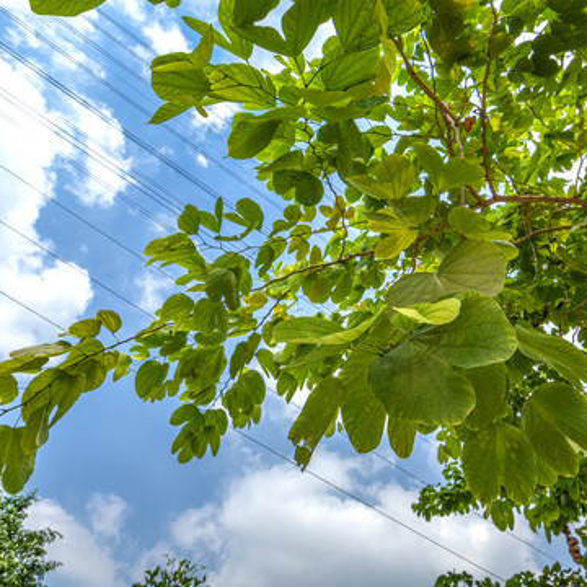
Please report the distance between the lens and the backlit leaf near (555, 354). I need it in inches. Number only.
18.4

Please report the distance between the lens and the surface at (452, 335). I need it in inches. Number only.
16.3

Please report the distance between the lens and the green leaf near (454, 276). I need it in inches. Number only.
19.1

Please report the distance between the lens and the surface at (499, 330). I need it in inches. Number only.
15.8

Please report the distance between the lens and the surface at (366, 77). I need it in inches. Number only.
21.5

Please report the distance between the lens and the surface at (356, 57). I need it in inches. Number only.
21.0

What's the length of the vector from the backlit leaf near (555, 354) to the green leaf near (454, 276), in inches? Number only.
4.4

